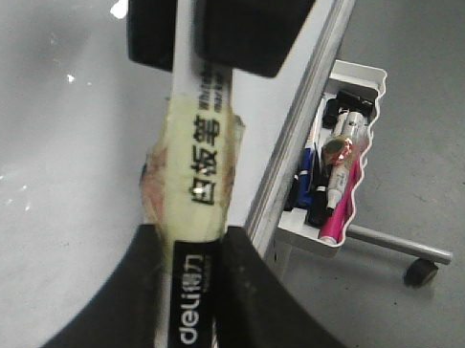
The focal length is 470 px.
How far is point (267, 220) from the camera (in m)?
0.264
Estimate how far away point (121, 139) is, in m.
0.221
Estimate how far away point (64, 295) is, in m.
0.188
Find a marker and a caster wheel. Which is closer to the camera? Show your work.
Marker: at (196, 156), depth ≈ 10.9 cm
Caster wheel: at (421, 272), depth ≈ 104.1 cm
Comparison: 10.9 < 104.1
Closer to the camera: marker
